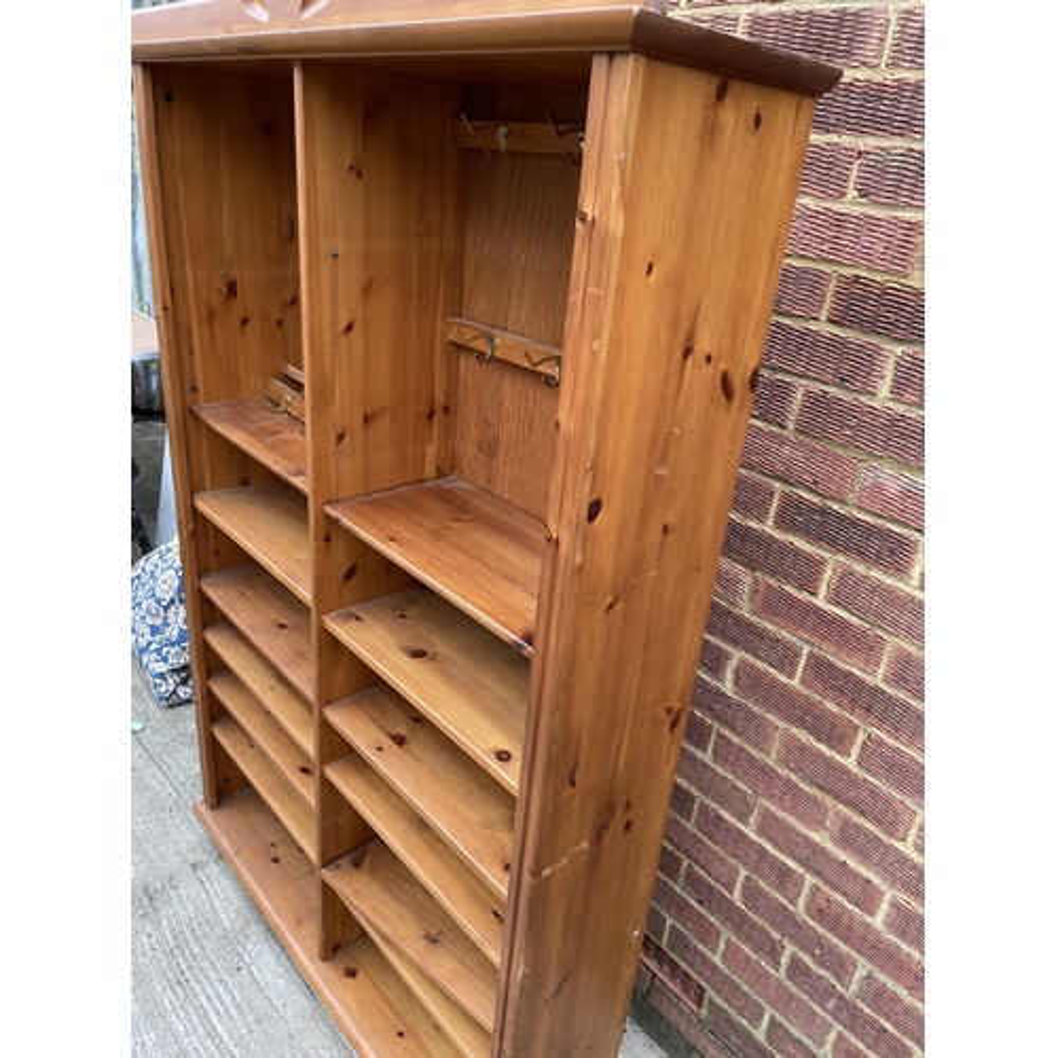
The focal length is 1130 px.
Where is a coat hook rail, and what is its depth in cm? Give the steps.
Location: (521, 136)
Edge pixels: (453, 132), (582, 142)
Apparent size = √((582 - 453)² + (142 - 132)²) = 129 px
True size ≈ 26.0 cm
Distance = focal length × true size / apparent size = 1130 × 26.0 / 129 = 227.8 cm
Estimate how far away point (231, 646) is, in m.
3.382
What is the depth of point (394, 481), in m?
2.645
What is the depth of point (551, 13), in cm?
165.0
